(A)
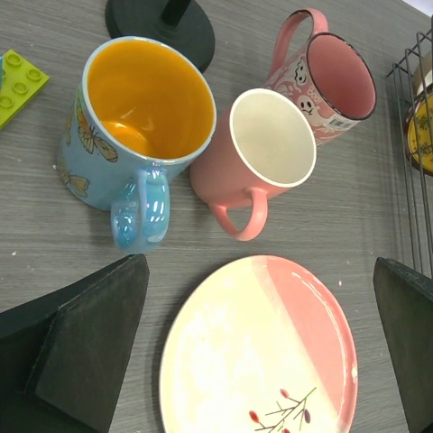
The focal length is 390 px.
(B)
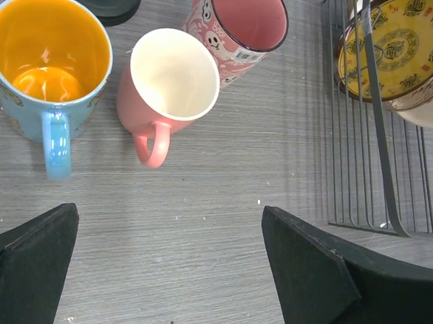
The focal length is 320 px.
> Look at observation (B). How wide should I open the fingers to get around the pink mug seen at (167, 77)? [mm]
70
